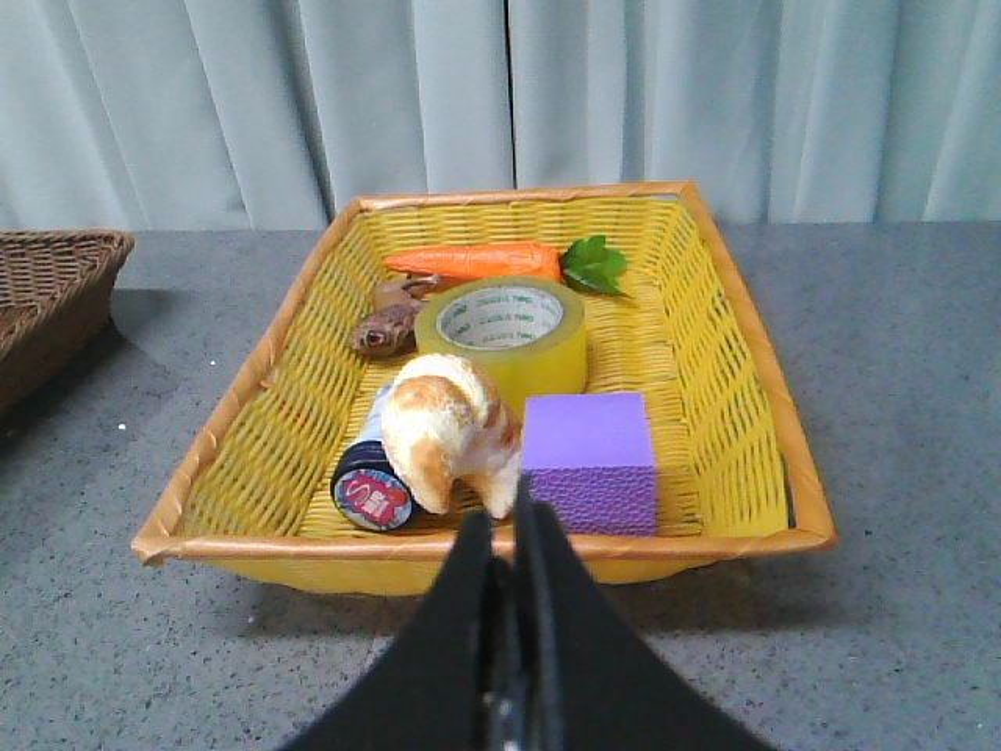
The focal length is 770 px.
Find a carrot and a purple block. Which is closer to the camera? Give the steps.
Carrot: pixel (477, 260), depth ≈ 59.3 cm
Purple block: pixel (587, 457), depth ≈ 34.7 cm
Depths: 34.7 < 59.3
Closer: purple block
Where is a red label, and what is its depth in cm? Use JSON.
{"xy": [377, 490], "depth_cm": 38.3}
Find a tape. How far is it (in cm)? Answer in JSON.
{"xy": [501, 332], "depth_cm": 52.6}
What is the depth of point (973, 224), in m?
0.709
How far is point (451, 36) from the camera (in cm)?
67.2
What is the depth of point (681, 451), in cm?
44.7
